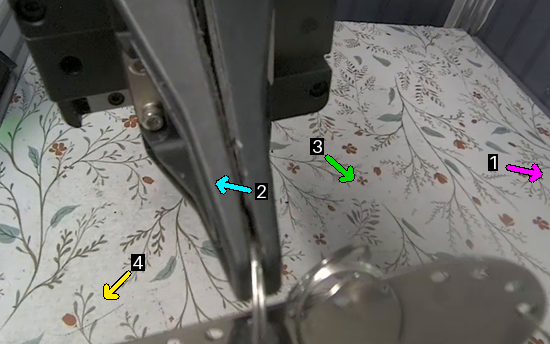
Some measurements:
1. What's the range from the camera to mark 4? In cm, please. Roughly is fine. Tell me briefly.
Close to 34 cm.
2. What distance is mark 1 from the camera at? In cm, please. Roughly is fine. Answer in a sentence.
It's 53 cm away.
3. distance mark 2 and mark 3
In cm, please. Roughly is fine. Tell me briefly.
About 39 cm.
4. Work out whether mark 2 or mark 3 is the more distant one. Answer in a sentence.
Mark 3 sits farther back.
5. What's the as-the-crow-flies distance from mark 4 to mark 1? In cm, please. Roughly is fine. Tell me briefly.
Roughly 50 cm in a straight line.
